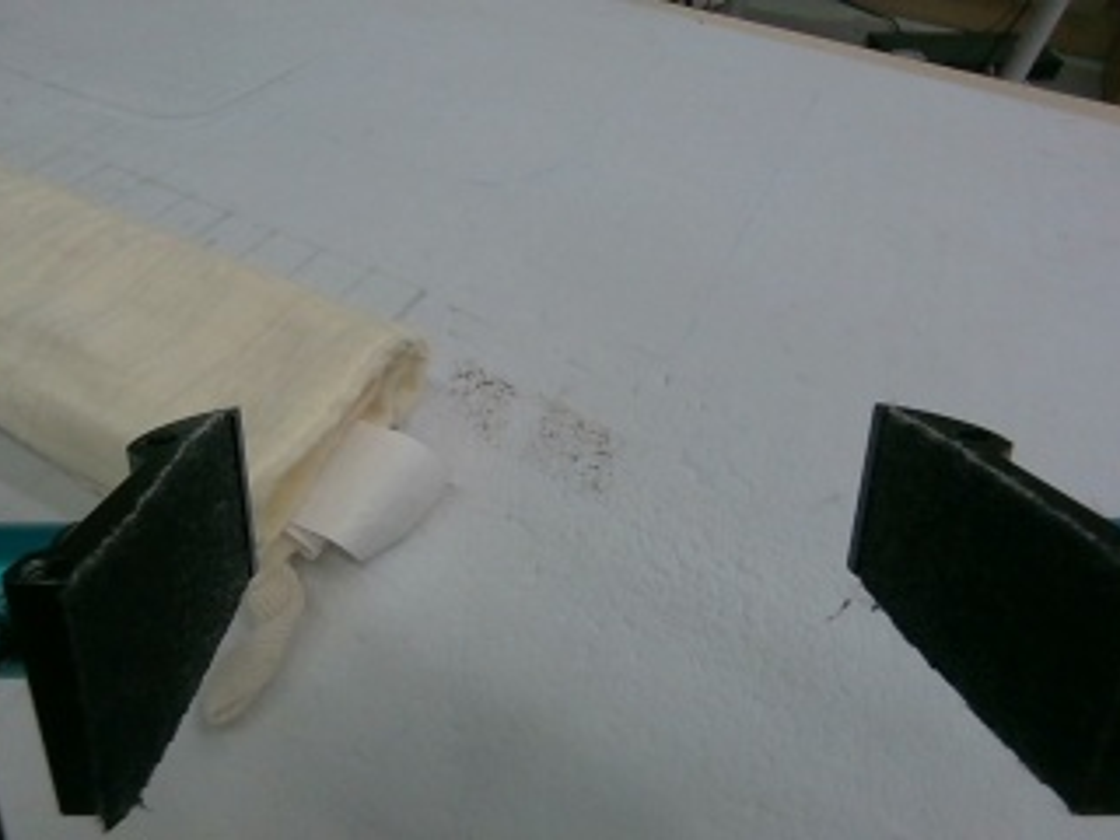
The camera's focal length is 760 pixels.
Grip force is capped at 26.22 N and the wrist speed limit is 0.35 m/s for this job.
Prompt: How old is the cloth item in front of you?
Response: Can't tell from the photo

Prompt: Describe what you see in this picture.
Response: A cream cloth item with a white tag lies on a pale, marked surface, with two black gripper jaws in the foreground.

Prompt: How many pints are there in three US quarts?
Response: 6 pints

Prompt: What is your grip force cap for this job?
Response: The grip force cap is 26.22 N.

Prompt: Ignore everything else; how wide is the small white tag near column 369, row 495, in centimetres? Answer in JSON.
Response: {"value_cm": 3.1}

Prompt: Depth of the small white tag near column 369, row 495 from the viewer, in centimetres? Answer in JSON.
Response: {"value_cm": 16.6}

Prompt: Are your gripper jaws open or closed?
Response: Open

